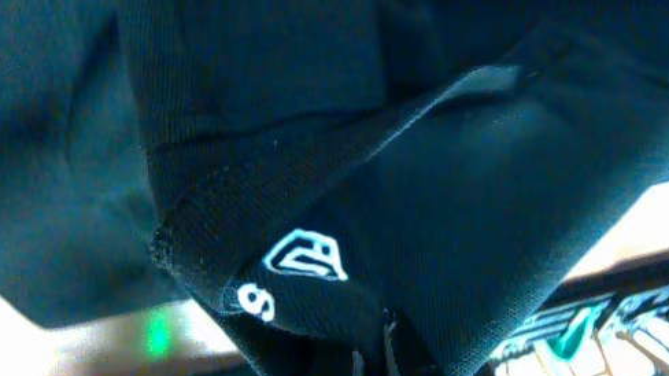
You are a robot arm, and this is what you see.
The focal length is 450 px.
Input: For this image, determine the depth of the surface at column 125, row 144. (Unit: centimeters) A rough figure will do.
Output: 18 centimeters
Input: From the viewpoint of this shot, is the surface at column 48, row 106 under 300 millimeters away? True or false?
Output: True
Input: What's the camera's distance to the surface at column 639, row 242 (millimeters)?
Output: 390 millimeters
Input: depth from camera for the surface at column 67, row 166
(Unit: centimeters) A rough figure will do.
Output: 18 centimeters
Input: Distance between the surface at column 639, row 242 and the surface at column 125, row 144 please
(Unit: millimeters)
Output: 427 millimeters
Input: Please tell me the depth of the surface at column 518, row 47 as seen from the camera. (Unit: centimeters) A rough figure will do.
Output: 20 centimeters
